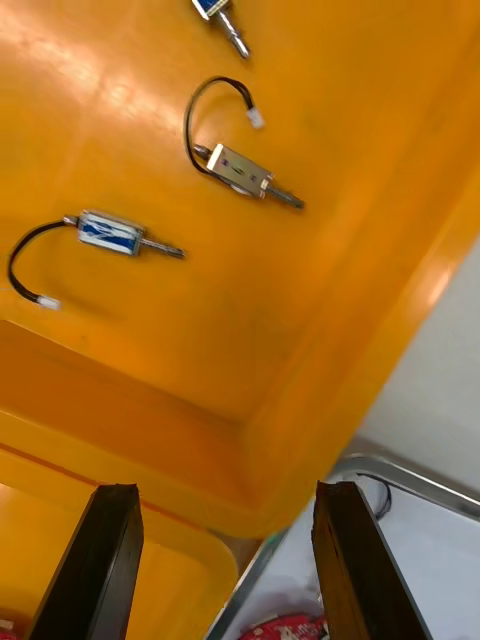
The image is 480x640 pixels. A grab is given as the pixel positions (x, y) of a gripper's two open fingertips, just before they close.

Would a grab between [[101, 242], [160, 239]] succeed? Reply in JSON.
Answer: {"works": false, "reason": "too_narrow"}

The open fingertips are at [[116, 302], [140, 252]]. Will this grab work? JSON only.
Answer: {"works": false, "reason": "finger_hits_object"}

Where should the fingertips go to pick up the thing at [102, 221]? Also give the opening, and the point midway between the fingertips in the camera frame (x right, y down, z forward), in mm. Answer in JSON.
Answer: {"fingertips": [[125, 274], [143, 205]], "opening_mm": 37, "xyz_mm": [-50, -37, 205]}

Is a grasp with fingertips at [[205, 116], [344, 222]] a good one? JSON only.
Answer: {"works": false, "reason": "slips"}

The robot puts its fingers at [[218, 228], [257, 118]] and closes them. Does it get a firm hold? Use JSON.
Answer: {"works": true}

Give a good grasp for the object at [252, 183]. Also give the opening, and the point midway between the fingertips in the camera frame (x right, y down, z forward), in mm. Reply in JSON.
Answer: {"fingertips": [[225, 211], [259, 143]], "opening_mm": 37, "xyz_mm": [6, -67, 200]}

